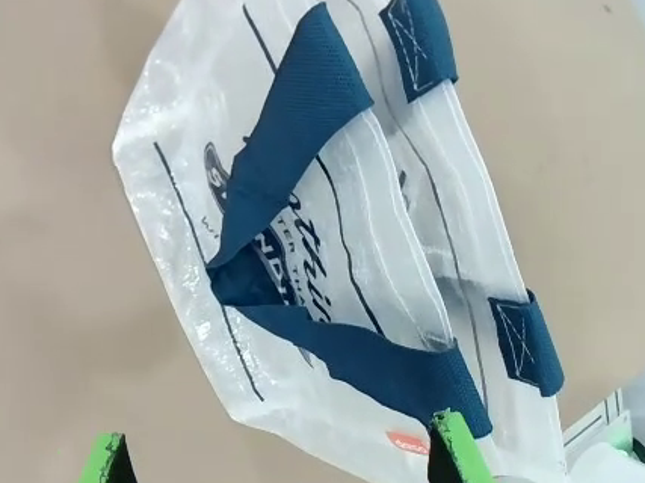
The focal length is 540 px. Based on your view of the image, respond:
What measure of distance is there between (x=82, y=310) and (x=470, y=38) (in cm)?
44.9

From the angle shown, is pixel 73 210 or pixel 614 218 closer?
pixel 73 210

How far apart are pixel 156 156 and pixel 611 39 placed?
23.34 inches

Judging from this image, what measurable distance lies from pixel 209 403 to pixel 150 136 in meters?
0.215

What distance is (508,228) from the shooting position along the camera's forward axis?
53.7 centimetres

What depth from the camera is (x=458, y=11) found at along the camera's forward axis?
1.722ft

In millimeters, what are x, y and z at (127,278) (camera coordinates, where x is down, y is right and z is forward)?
(26, -149, 397)

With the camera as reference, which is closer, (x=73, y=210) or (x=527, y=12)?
(x=73, y=210)

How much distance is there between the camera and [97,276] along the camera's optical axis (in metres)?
0.389

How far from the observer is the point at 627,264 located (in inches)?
24.25

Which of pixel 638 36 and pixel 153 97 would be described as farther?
pixel 638 36

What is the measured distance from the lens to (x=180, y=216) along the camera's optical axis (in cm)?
41.0

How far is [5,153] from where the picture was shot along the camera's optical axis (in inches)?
14.30

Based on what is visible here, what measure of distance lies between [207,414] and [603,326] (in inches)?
18.57

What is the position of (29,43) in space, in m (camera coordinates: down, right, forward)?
(-0.164, -0.228, 0.370)

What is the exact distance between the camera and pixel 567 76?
0.584 m

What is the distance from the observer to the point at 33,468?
0.361 meters

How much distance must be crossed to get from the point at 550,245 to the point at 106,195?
1.466 feet

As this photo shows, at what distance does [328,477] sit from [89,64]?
1.333ft

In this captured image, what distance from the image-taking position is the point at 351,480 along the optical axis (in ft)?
1.520

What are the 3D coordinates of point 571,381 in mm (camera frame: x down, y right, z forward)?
(155, 291, 573)
